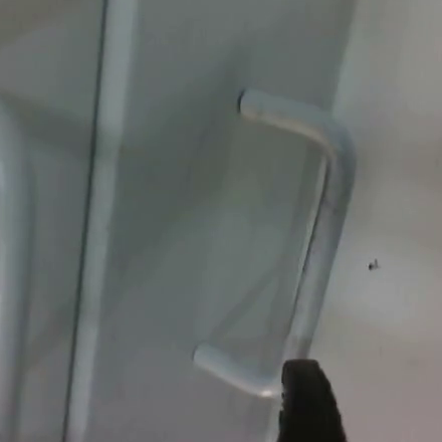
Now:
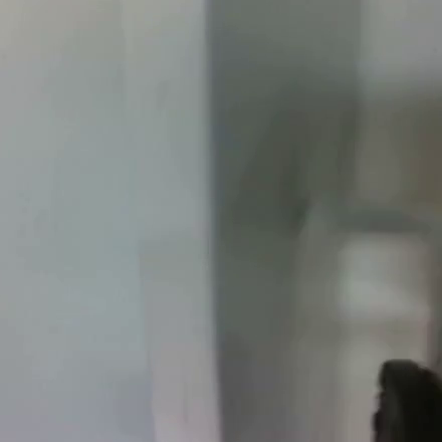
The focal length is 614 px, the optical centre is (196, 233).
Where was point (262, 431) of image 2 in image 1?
out of view
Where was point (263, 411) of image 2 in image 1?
out of view
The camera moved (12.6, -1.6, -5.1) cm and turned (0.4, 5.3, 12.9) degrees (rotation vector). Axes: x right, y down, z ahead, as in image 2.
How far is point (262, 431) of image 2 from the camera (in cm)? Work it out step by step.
Match in image 1: out of view, so can't triangulate
Estimated depth ≈ 18.2 cm
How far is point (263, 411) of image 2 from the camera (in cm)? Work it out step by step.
Match in image 1: out of view, so can't triangulate
Estimated depth ≈ 18.1 cm
